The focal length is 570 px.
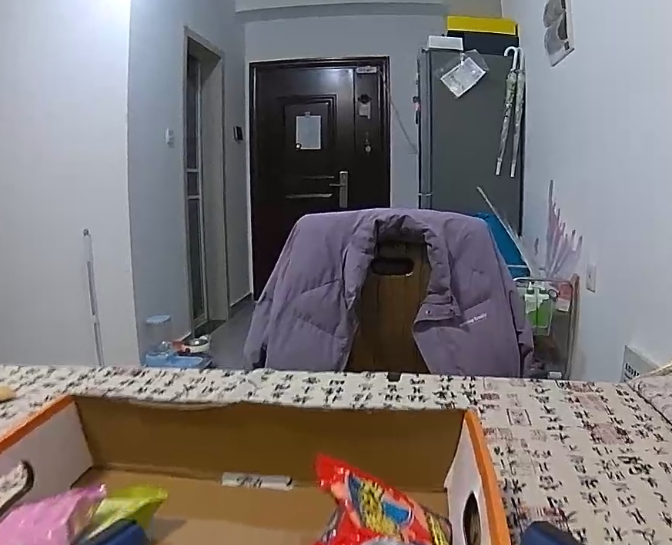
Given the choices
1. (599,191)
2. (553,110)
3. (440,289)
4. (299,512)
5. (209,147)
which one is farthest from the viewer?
(209,147)

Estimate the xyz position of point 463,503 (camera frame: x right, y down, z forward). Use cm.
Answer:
(8.3, 14.7, 34.1)

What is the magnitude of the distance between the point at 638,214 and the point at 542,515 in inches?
51.41

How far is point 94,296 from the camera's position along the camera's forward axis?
9.247ft

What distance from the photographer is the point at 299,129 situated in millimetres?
4792

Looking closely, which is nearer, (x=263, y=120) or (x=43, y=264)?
(x=43, y=264)

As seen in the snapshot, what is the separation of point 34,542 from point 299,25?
4.88m

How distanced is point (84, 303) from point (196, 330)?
1.07m

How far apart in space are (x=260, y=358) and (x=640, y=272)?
1.03m

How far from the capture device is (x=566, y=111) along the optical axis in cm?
210.8

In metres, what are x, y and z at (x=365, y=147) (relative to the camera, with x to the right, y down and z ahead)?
(0.242, -1.067, 4.773)

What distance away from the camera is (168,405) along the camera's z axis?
0.43 m

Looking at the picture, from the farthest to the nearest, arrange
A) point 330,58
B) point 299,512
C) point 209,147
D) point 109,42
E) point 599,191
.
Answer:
1. point 330,58
2. point 209,147
3. point 109,42
4. point 599,191
5. point 299,512

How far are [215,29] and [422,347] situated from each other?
141.32 inches

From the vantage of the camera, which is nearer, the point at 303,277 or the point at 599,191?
the point at 303,277

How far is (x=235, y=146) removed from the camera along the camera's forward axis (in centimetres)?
457.0

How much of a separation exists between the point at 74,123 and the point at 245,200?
2.19 metres

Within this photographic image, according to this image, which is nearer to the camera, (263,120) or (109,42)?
(109,42)

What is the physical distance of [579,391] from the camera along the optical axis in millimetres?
638

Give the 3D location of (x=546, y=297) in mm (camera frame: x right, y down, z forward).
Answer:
(734, 69, 1913)

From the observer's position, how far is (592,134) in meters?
1.81

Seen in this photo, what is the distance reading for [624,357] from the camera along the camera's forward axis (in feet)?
4.79

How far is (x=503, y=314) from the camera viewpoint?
1199mm
